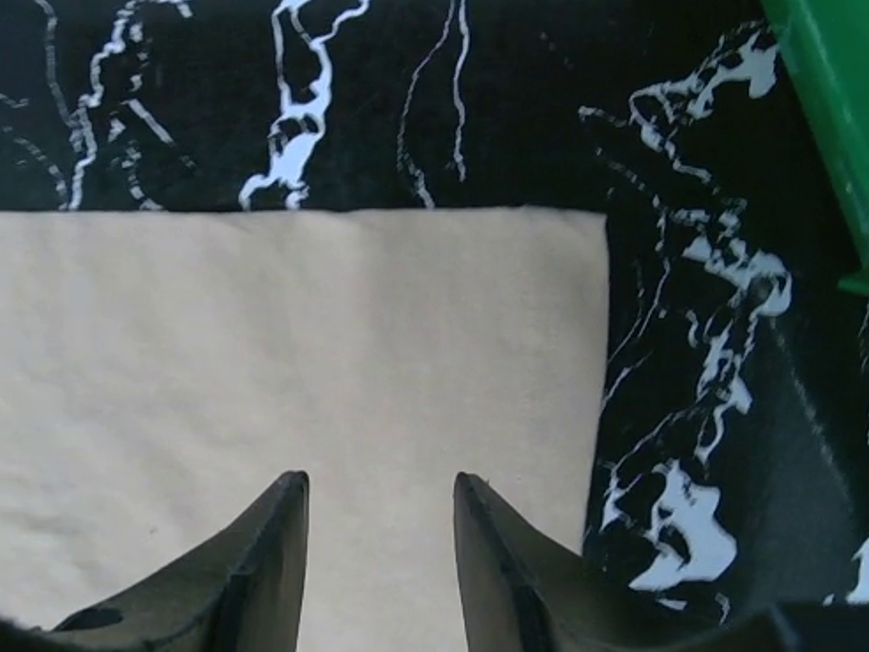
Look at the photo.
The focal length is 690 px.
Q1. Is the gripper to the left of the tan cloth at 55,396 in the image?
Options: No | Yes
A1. No

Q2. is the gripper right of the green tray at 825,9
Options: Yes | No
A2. No

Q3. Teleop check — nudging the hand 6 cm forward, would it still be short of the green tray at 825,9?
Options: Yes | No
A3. No

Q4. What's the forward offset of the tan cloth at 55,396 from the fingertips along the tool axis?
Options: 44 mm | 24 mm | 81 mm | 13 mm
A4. 81 mm

